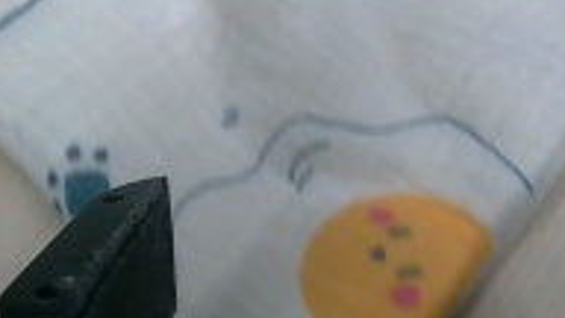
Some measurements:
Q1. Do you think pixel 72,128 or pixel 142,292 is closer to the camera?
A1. Closer: pixel 142,292

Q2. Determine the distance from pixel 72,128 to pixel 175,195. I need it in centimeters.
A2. ~2.9 cm

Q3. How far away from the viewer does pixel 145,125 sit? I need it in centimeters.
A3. 14.8 cm or so.

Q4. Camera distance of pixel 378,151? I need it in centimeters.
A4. 13.8 cm, roughly.

